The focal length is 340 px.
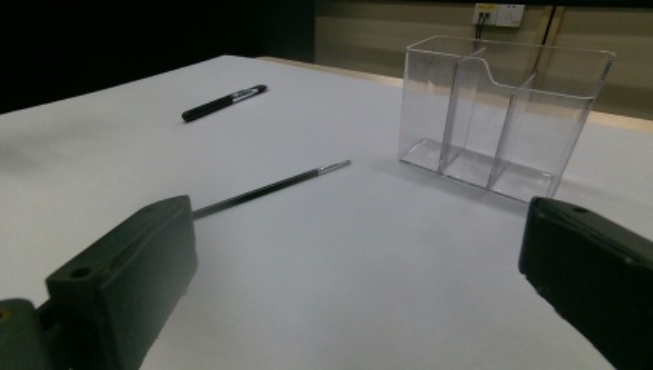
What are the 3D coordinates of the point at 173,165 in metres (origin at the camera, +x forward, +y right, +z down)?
(0.325, -0.148, -0.018)

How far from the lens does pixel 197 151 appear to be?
1.135ft

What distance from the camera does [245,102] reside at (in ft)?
1.499

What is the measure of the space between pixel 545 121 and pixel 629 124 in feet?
0.977

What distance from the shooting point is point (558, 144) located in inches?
8.61

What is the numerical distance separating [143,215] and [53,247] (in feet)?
0.743

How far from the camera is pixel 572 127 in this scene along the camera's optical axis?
21.0 cm

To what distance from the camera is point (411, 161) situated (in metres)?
0.303

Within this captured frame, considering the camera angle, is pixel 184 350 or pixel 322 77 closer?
pixel 184 350

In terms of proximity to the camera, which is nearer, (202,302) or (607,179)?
(202,302)

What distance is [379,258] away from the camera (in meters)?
0.215

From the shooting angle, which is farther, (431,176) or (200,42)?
(200,42)

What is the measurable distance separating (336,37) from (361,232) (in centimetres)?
165.8

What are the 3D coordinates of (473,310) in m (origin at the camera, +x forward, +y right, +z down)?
(0.180, 0.080, 0.068)

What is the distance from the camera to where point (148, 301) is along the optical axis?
0.222ft

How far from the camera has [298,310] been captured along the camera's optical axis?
18.6cm

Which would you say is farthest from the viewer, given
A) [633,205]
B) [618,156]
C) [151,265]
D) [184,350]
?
[618,156]

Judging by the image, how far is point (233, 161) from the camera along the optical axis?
32.6cm

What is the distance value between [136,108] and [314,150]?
0.287m

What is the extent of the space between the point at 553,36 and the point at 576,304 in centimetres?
150.1

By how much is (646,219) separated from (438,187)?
14.0cm

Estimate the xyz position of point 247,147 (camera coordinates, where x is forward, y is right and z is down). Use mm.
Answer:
(349, -82, -39)

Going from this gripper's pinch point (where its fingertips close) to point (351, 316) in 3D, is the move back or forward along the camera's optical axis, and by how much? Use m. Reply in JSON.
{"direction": "forward", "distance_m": 0.069}

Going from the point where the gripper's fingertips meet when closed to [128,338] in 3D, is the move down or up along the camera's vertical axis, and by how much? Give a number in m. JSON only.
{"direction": "down", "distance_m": 0.022}

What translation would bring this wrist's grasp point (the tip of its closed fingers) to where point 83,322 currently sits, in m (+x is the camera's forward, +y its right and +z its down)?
(-0.057, -0.049, 0.017)

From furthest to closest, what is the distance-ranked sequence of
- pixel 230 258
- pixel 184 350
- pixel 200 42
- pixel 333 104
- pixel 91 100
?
pixel 200 42
pixel 91 100
pixel 333 104
pixel 230 258
pixel 184 350

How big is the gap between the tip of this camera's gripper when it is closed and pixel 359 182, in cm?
17.6
